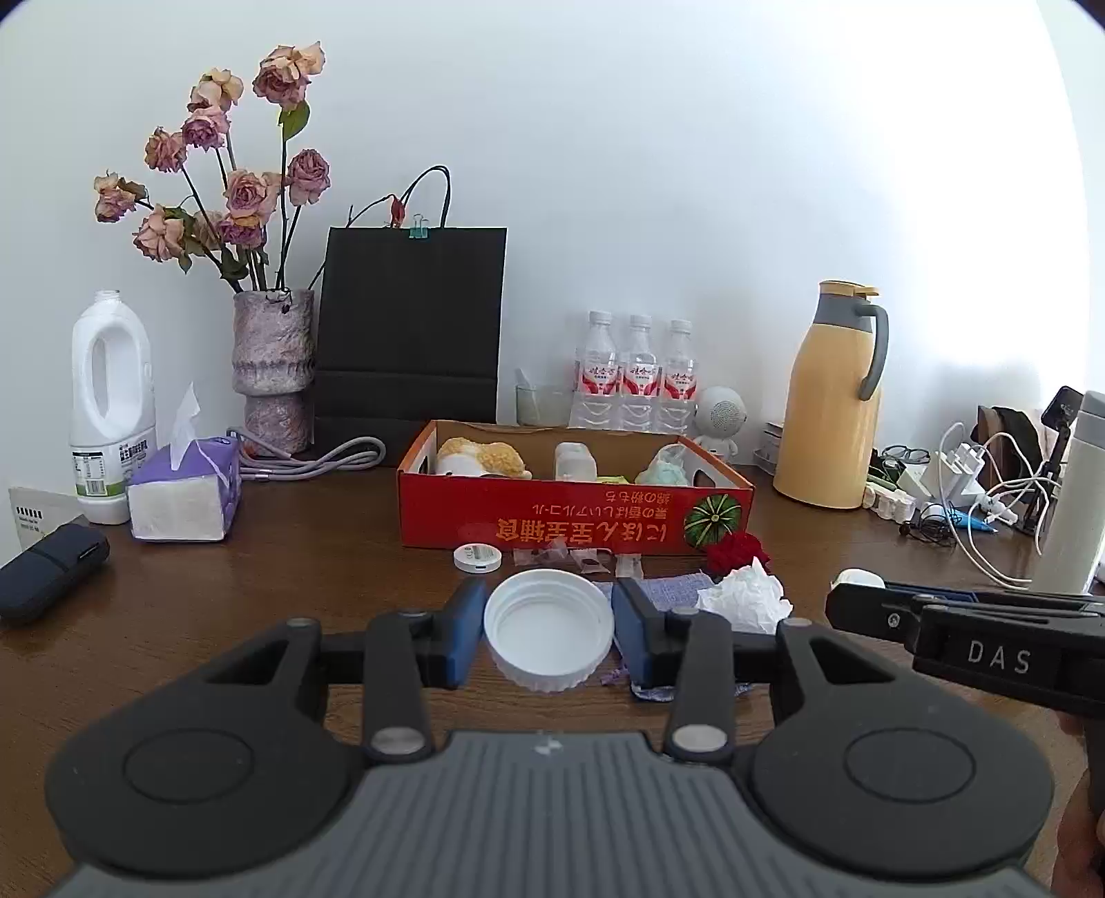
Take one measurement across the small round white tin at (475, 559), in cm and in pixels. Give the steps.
Physical size ≈ 4.1 cm
Edge pixels: (453, 559), (501, 559)
Size in the image = 501 - 453 = 48 px
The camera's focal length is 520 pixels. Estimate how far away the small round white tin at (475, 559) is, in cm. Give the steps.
Distance = focal length * physical size / size in the image = 520 * 4.1 / 48 = 44.4 cm
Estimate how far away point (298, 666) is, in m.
0.075
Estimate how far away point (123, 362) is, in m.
0.404
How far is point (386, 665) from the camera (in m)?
0.079
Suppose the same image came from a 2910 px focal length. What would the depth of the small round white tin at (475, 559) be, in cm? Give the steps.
Distance = focal length * physical size / size in the image = 2910 * 4.1 / 48 = 248.6 cm
